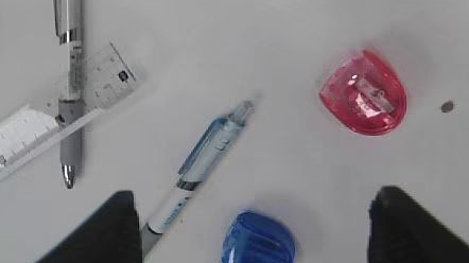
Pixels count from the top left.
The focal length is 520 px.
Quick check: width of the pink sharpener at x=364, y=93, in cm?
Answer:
Roughly 4.1cm.
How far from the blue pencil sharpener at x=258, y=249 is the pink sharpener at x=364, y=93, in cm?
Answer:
Roughly 10.5cm.
